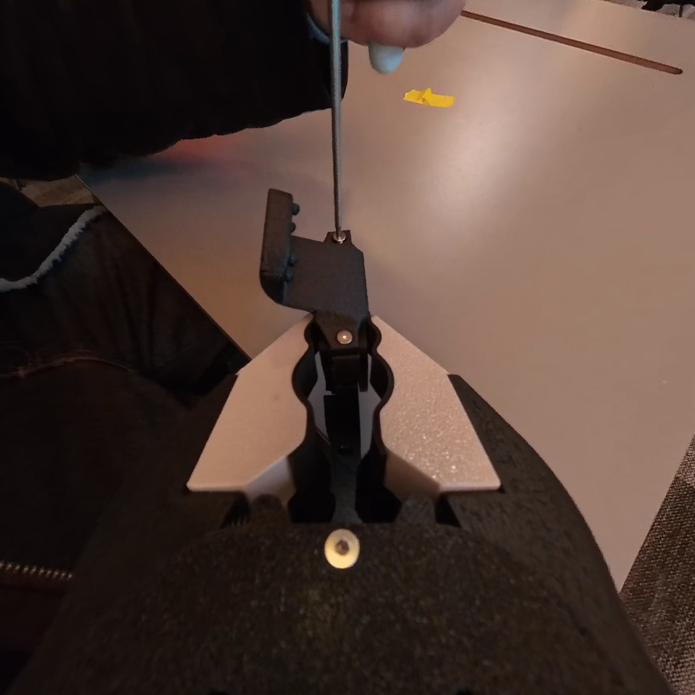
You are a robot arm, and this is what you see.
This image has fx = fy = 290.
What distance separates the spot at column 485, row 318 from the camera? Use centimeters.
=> ~20.7 cm.
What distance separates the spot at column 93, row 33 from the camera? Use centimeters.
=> ~19.1 cm.
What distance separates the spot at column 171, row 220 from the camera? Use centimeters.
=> ~26.5 cm.
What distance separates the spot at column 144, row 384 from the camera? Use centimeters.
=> ~25.5 cm.
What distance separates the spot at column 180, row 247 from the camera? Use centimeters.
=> ~24.9 cm.
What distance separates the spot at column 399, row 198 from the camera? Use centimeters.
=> ~26.8 cm.
